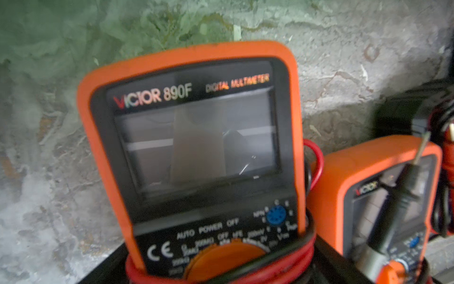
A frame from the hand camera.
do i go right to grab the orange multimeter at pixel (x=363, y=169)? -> yes
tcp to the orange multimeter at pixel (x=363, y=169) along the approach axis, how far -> About 0.6 centimetres, forward only.
